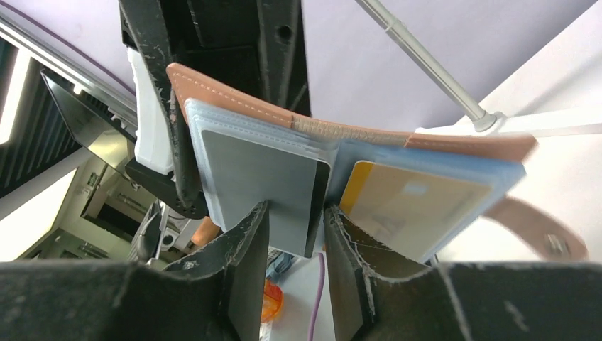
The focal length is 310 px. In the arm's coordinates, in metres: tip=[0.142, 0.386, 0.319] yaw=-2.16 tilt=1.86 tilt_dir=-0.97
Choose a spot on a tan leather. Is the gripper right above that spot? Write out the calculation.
Tan leather: at (187, 84)
Spot straight below the gripper: (296, 206)
Gap right in the image ≈ 0.019 m (as if seen from straight overhead; perspective puts the point's pixel left of the landing spot)
Gap up in the image ≈ -0.007 m (as if seen from straight overhead; perspective puts the point's pixel above the landing spot)
Image right, in the arm's axes = (cos(yaw), sin(yaw)) = (cos(-2.16), sin(-2.16)) = (-0.556, -0.831)
Image up, in the arm's axes = (-sin(yaw), cos(yaw)) = (0.831, -0.556)
Move = gap right * image right + gap up * image up = 0.019 * (-0.556, -0.831) + (-0.007) * (0.831, -0.556) = (-0.016, -0.012) m
Goal = tip + move = (0.142, 0.386) + (-0.016, -0.012) = (0.126, 0.374) m
Distance to move = sqrt((-0.016)^2 + (-0.012)^2) = 0.02000 m
Lined up (within 0.02 m)? 0.02000 >= 0.02, so no
